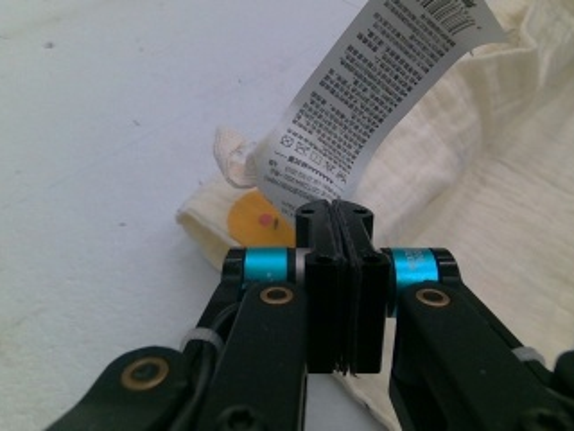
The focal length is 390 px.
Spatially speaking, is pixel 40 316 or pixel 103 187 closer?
pixel 40 316

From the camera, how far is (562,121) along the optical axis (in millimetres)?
226

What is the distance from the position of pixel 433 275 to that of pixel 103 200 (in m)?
0.15

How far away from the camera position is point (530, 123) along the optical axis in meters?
0.22

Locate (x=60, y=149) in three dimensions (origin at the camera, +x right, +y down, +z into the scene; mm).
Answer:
(-112, -32, 193)

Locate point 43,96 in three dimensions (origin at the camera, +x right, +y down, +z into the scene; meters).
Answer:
(-0.136, -0.067, 0.218)

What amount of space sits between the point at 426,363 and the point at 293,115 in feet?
0.31

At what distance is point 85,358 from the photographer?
0.13 meters

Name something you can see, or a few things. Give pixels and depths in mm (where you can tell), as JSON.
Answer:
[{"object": "white care label", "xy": [368, 99]}, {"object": "cloth", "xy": [495, 180], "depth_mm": 194}]

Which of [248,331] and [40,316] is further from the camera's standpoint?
[40,316]

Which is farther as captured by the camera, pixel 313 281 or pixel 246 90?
pixel 246 90

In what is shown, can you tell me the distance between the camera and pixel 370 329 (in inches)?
3.13

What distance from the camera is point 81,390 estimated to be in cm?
12.8

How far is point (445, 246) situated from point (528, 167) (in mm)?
76

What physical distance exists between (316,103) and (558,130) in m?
0.17

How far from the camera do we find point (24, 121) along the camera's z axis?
0.20m

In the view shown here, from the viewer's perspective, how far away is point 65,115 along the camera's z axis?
0.683ft

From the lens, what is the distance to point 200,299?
0.15m
